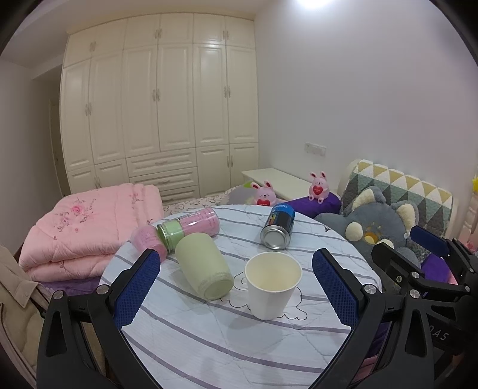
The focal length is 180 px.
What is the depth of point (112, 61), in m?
1.222
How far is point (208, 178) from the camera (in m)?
2.145
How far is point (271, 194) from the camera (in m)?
0.802
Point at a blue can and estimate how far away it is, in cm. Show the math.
Pixel: (276, 231)
Endpoints: (265, 223), (291, 229)
Apparent size = √((291 - 265)² + (229 - 223)²) = 27 px
True size ≈ 5.7 cm
Distance from the camera = focal length · true size / apparent size = 180 · 5.7 / 27 = 38.0 cm
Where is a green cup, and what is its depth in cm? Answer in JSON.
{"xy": [205, 268], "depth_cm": 25.9}
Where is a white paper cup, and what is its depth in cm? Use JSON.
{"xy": [272, 273], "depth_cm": 25.9}
